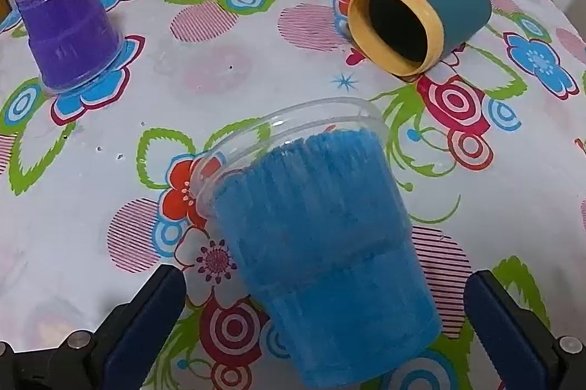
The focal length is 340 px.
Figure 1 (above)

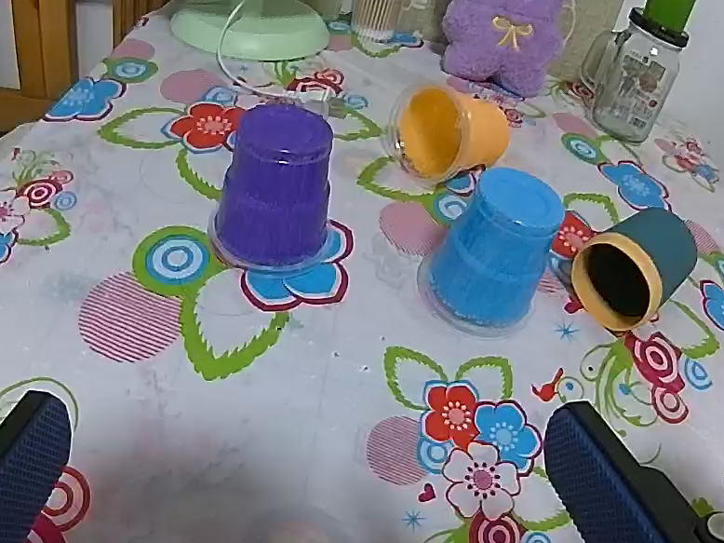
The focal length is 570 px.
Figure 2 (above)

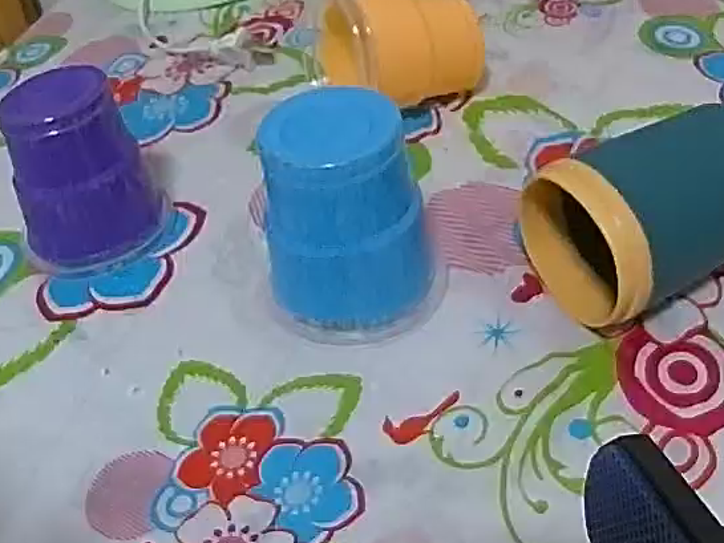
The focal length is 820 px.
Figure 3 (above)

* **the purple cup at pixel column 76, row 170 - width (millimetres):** 62
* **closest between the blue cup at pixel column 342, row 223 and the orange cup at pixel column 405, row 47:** blue cup
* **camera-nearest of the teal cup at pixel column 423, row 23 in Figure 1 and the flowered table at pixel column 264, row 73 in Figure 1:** teal cup
